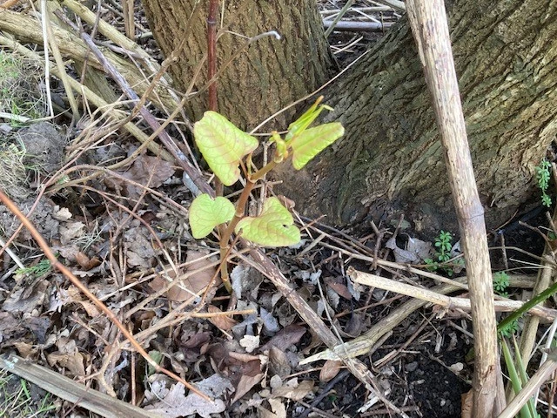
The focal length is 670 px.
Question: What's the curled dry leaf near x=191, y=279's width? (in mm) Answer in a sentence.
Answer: A gripper closing on the curled dry leaf near x=191, y=279 needs an opening of about 46 mm.

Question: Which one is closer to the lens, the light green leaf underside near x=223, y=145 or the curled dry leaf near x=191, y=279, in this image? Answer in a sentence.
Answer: Of the light green leaf underside near x=223, y=145 and the curled dry leaf near x=191, y=279, the shallower in depth is the light green leaf underside.

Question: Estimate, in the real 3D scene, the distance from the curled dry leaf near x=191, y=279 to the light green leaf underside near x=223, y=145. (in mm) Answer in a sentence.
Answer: As the crow flies, the curled dry leaf near x=191, y=279 to the light green leaf underside near x=223, y=145 is 247 mm.

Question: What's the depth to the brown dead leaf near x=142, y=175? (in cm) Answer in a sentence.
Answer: The estimated depth of the brown dead leaf near x=142, y=175 from the camera is 82.4 cm.

